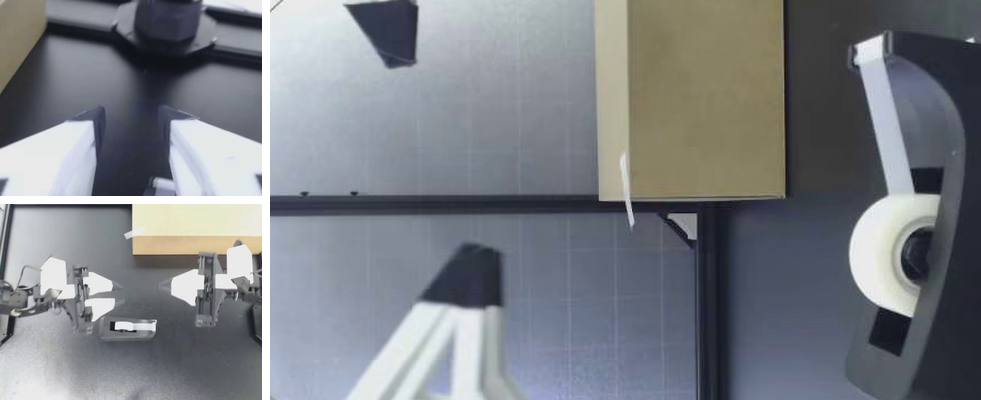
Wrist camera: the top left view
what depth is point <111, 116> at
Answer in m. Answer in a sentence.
The camera sees point <111, 116> at a depth of 0.473 meters.
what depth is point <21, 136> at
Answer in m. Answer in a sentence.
The camera sees point <21, 136> at a depth of 0.433 meters.
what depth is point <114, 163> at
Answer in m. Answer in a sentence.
The camera sees point <114, 163> at a depth of 0.413 meters.
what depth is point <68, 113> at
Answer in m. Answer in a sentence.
The camera sees point <68, 113> at a depth of 0.470 meters.
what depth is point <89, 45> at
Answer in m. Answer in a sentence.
The camera sees point <89, 45> at a depth of 0.596 meters.
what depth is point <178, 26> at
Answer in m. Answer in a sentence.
The camera sees point <178, 26> at a depth of 0.573 meters.
